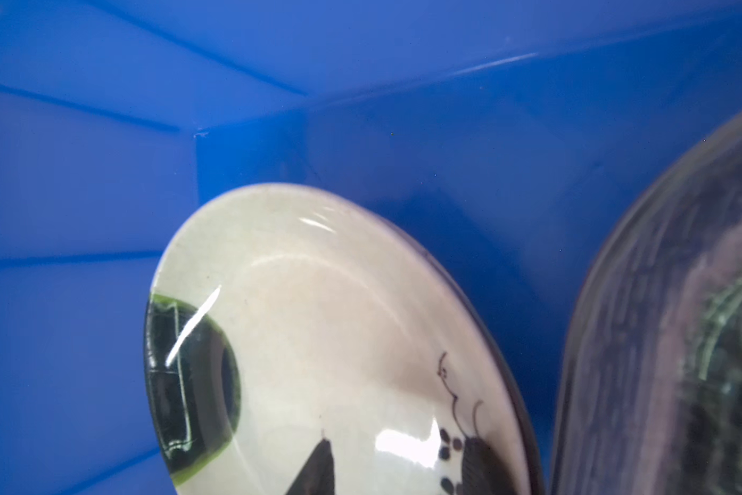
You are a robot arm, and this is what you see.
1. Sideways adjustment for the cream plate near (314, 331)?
Just about 30 mm left.
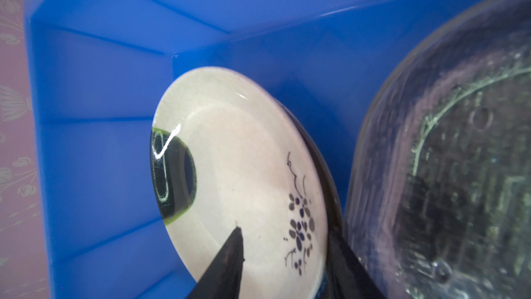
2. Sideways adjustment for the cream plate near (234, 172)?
Just about 35 mm left.
